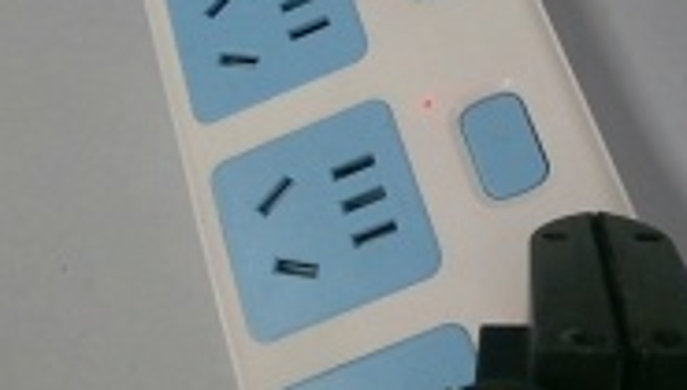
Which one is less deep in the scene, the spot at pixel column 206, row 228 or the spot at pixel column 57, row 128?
the spot at pixel column 206, row 228
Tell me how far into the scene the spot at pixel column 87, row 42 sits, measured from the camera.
about 20.9 cm
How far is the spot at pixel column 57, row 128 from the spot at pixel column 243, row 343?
about 9.2 cm
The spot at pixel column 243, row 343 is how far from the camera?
about 13.7 cm
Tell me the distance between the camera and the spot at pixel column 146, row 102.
about 19.8 cm
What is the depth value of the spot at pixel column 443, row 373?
about 12.3 cm
